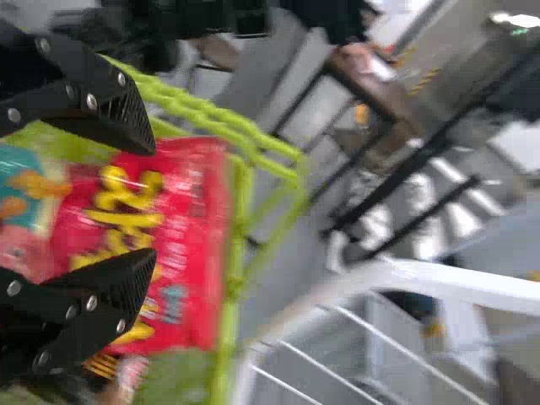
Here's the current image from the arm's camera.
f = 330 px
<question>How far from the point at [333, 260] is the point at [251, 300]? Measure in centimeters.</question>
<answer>Roughly 71.6 centimeters</answer>
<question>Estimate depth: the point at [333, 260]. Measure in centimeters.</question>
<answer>Roughly 207.7 centimeters</answer>
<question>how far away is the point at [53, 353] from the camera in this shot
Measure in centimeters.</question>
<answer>Roughly 10.1 centimeters</answer>
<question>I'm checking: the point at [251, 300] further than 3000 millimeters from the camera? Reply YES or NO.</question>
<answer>NO</answer>
